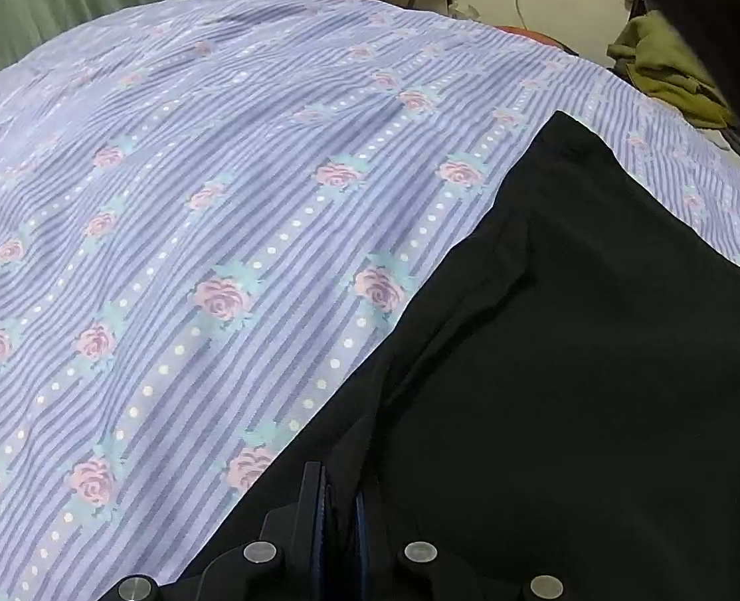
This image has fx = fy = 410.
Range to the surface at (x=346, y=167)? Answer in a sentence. I'd say 8.6 inches.
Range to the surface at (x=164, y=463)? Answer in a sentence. I'd say 4.9 inches.
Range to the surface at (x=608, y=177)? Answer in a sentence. I'd say 8.4 inches.
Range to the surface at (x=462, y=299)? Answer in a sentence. I'd say 6.1 inches.
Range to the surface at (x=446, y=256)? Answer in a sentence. I'd say 6.7 inches.
